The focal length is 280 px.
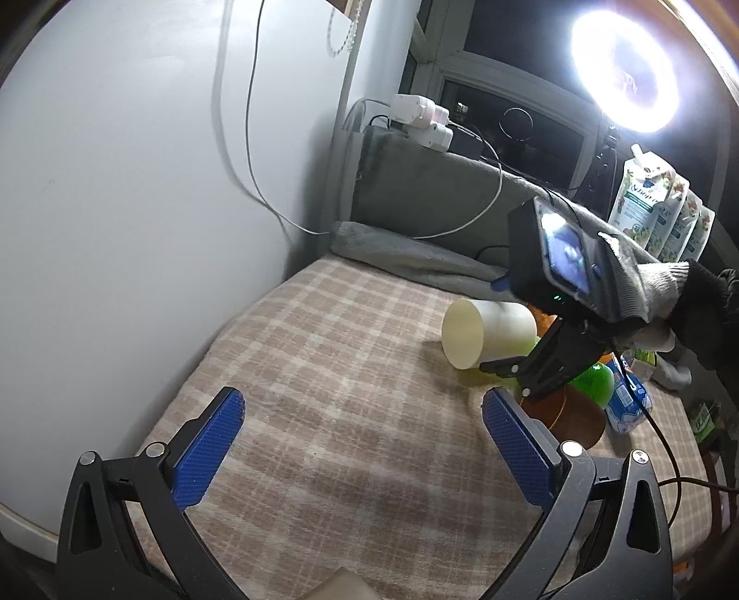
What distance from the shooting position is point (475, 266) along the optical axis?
404 millimetres

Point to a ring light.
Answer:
(624, 79)

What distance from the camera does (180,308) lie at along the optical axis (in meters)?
0.244

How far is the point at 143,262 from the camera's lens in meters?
0.181

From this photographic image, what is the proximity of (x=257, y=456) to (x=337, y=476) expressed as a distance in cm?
5.9

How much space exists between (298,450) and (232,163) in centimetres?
26.7

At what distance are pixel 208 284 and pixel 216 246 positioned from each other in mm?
43

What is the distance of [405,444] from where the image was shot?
0.674 feet

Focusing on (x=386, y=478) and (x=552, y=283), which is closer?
(x=552, y=283)

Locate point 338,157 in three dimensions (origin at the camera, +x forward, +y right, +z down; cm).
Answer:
(41.9, -4.1, -24.4)

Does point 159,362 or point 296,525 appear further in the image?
point 159,362

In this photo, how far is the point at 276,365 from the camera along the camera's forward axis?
0.246 m

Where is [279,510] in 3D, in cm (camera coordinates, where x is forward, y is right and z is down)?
(14.4, -5.5, 13.2)

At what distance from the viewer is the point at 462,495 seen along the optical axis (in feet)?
0.567

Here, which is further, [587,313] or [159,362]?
[159,362]

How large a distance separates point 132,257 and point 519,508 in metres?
0.372

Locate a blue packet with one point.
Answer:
[628,402]

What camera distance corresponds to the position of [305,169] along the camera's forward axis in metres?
0.377

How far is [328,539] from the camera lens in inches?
5.30
